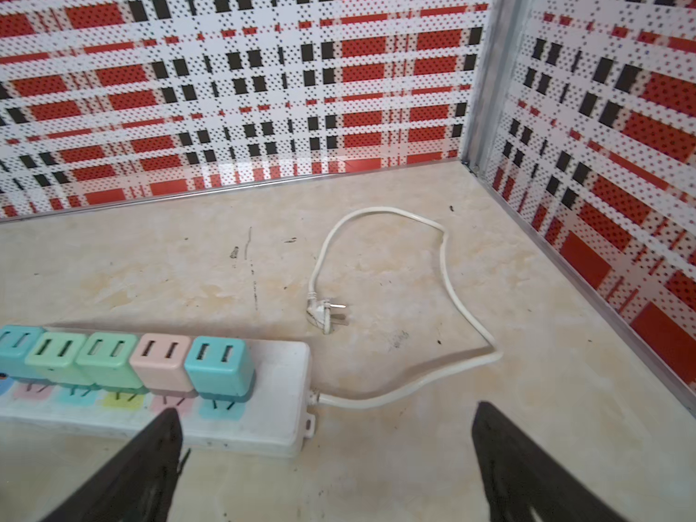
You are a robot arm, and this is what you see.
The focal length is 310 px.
For the log: distance between the spot at pixel column 37, row 435 and the long white power strip seen at column 273, row 410?
1. 0.06 meters 2. 0.14 meters 3. 0.09 meters 4. 0.21 meters
4
From the camera, how far is the spot at pixel column 32, row 338?
1. 0.11 meters 2. 0.23 meters 3. 0.05 meters 4. 0.03 meters
2
The spot at pixel column 17, row 89 and the spot at pixel column 260, row 47: distance?
1. 0.35 meters 2. 0.51 meters 3. 0.24 meters
1
Can you tell how far the long white power strip seen at column 273, row 410 is from the camera?
1. 0.40 meters 2. 0.14 meters 3. 0.23 meters 4. 0.08 meters
3
